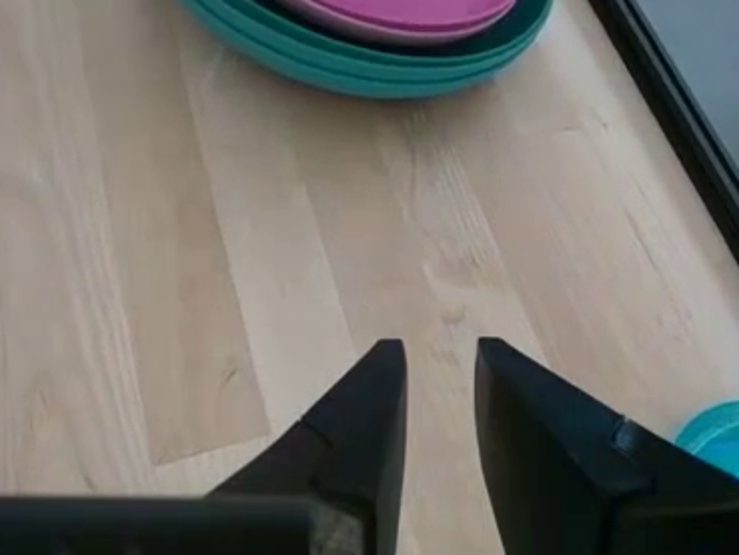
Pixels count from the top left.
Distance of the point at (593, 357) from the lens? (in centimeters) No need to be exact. ~34 cm
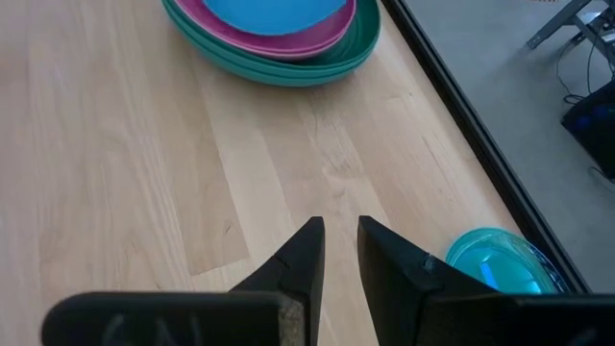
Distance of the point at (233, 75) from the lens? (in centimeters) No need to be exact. ~34 cm
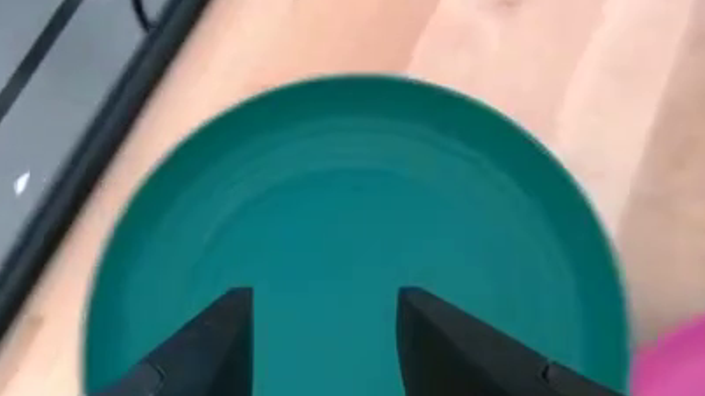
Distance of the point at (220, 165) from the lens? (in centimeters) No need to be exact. ~32 cm
